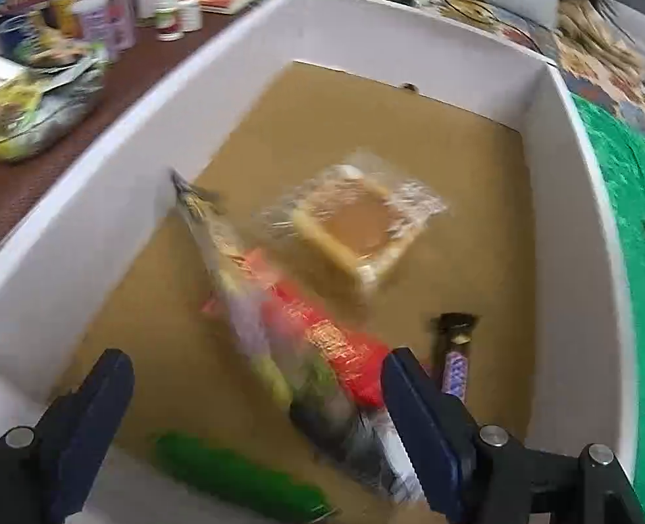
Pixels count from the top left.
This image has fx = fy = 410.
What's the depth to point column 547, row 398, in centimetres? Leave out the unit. 23.2
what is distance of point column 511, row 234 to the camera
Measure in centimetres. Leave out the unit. 34.1
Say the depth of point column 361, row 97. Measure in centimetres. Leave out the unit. 42.8
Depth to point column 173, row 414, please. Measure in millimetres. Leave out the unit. 214
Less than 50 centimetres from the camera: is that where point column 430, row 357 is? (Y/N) Y
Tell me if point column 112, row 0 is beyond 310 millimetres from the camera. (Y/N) Y
